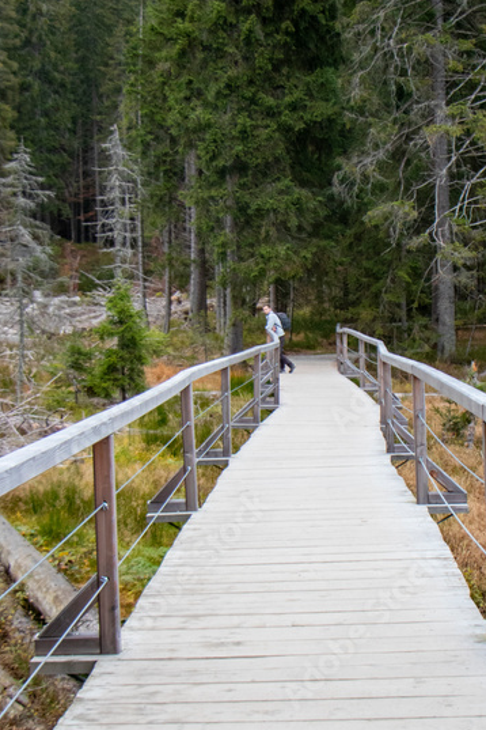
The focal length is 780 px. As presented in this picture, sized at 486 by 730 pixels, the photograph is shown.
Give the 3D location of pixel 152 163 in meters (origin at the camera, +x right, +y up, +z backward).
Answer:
(-2.83, 6.30, -24.74)

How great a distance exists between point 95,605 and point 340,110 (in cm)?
1915

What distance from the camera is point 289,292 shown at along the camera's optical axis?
27.1 meters

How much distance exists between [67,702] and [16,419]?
7055mm

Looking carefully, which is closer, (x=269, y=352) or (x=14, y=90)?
(x=269, y=352)

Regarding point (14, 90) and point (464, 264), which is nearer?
point (464, 264)

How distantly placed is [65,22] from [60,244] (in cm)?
1332

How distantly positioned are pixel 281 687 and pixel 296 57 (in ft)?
70.9

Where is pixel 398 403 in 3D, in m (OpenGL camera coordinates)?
(1.57, -0.39, -7.83)

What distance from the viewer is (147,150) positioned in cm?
2469

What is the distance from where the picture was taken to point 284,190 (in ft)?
65.7

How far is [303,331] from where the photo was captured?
29.2 meters

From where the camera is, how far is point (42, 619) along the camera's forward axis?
592 cm

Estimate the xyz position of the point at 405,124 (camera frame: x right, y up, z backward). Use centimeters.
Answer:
(437, 645, -2117)

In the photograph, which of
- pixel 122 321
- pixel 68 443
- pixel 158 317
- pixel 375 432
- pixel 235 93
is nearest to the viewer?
pixel 68 443

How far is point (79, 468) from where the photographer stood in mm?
9428

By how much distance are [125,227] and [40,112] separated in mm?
12555

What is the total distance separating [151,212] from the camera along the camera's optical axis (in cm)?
2435

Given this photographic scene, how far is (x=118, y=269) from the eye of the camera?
108ft

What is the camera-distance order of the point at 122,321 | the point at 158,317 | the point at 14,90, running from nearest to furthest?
1. the point at 122,321
2. the point at 158,317
3. the point at 14,90

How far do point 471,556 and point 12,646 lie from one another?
397cm

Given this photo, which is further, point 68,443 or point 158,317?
point 158,317

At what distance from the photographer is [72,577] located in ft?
21.9
